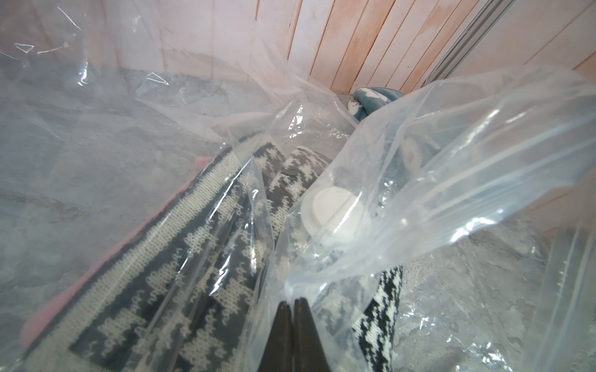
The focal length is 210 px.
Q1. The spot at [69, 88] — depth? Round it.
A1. 26 cm

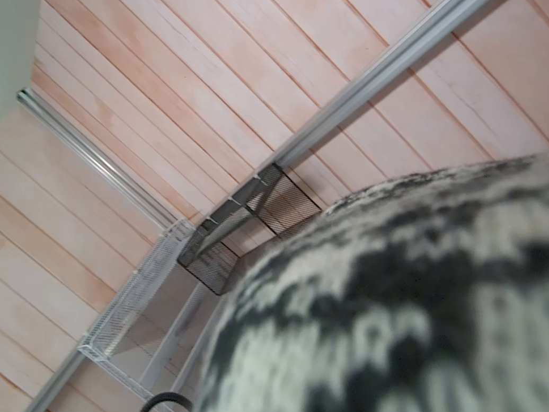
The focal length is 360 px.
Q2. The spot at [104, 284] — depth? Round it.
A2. 87 cm

